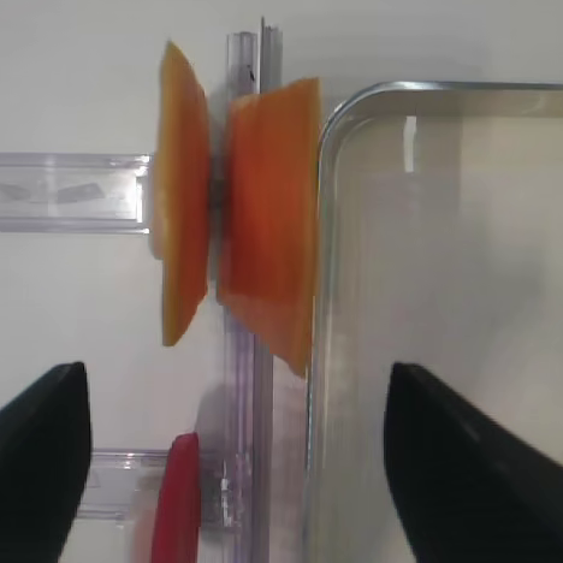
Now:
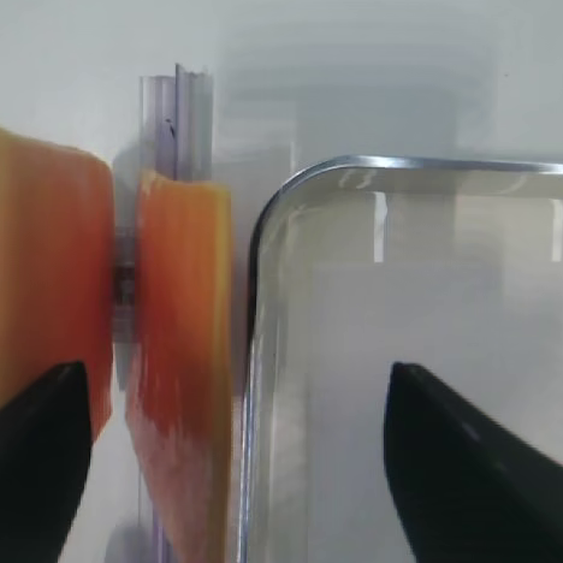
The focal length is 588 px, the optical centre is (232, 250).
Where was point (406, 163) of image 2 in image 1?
[436, 86]
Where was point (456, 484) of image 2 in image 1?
on the gripper
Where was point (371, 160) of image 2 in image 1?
[407, 85]
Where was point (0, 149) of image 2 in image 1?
[175, 59]
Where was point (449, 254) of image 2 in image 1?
[466, 164]
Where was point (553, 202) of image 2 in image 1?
[547, 120]
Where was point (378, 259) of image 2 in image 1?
[409, 170]
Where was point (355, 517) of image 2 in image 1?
hidden
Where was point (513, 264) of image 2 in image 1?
[516, 170]
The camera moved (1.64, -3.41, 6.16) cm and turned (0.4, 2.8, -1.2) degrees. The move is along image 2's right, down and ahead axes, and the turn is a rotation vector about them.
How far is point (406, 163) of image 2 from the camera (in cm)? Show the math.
Match in image 1: (436, 86)
Lens distortion: small
Without the rotation = (436, 86) rotated by (-0.4, -2.8, 1.2) degrees = (407, 97)
Shift in y = 97 - 163 = -66 px
Pixels from centre = 97 - 250 = -153 px
Depth = (focal length * move down - pixels from centre * move ahead) / shift = (588 * (-3.41) - (-153) * 6.16) / (-66) = (-2005.08 - (-942.48)) / (-66) = -1062.6 / (-66) = 16.1 cm
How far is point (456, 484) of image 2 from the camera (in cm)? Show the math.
Match in image 1: it moves with the camera, so can't triangulate
Depth by eye ~ 9.0 cm
